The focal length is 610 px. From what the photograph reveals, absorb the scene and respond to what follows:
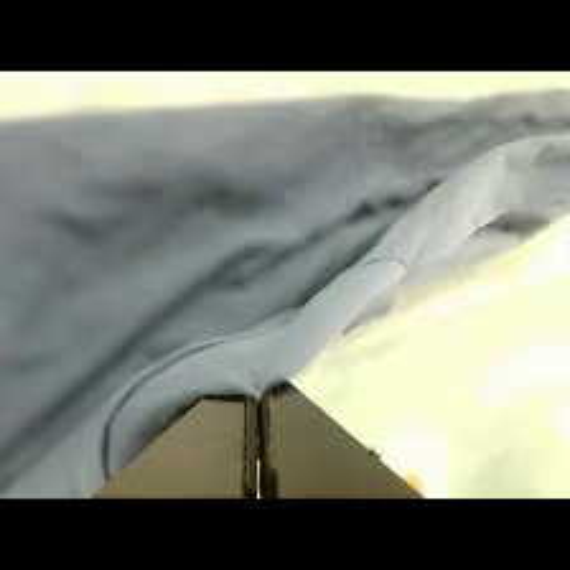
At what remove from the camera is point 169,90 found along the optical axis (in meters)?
0.298

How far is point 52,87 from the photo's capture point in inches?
10.35
